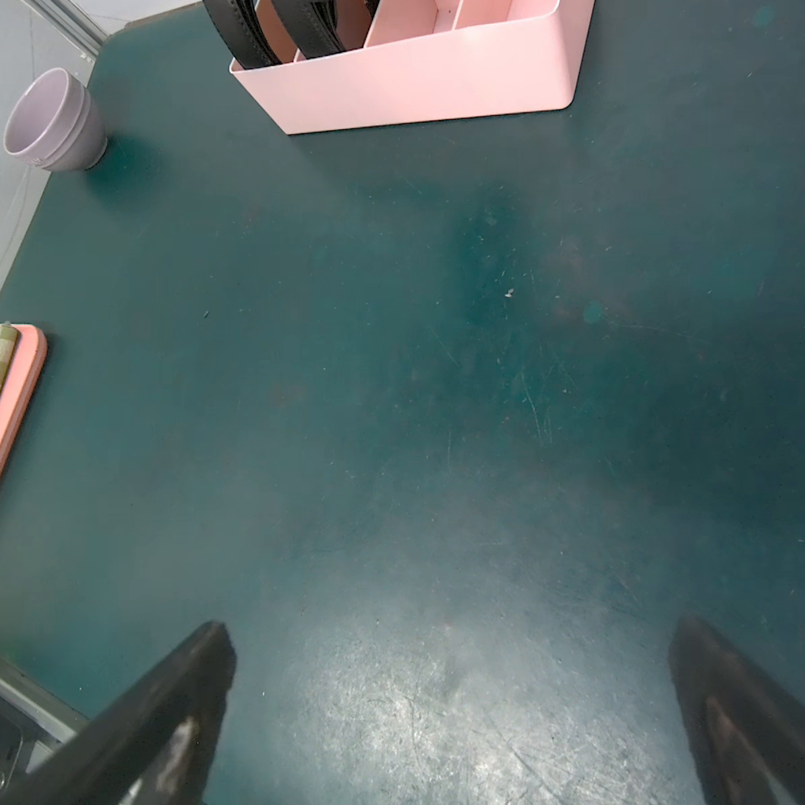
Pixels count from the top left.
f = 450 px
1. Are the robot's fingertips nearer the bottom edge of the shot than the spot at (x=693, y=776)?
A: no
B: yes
A
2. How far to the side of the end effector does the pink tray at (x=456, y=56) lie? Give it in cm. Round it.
Right by 1 centimeter.
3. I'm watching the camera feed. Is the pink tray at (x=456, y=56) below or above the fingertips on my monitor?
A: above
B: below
A
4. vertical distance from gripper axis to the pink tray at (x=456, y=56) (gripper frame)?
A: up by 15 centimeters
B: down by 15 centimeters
A
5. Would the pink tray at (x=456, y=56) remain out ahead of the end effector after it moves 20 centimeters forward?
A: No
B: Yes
B
